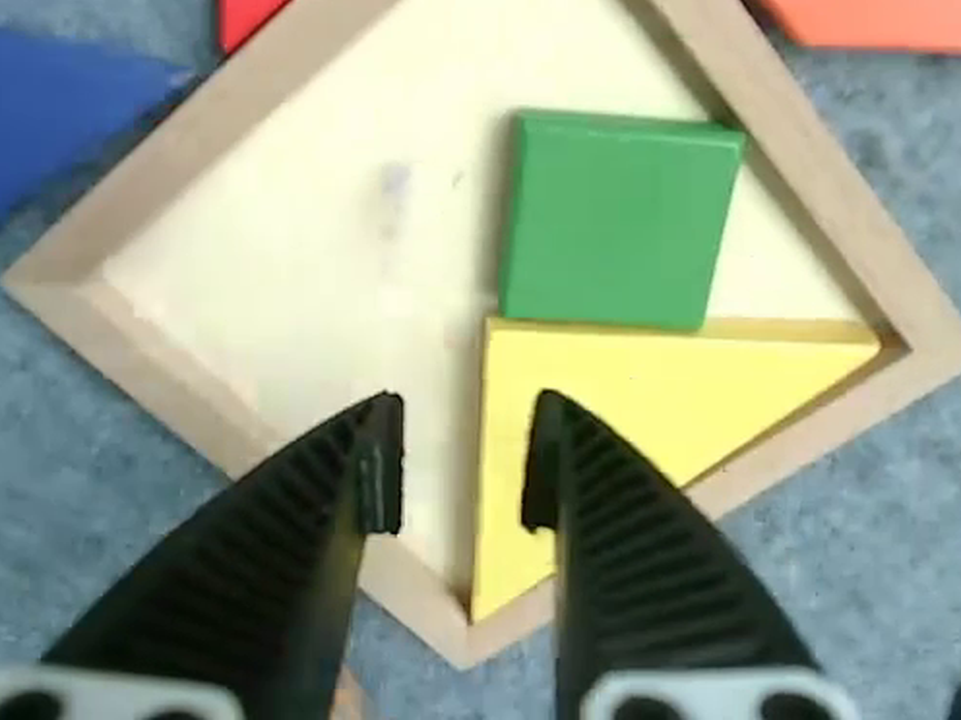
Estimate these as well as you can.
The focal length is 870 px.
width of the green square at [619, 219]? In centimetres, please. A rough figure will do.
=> about 4 centimetres
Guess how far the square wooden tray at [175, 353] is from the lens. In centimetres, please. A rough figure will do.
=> about 16 centimetres
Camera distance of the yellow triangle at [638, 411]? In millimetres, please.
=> about 157 millimetres
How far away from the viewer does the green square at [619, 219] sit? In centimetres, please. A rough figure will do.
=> about 14 centimetres
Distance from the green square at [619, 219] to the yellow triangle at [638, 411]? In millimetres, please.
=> about 38 millimetres
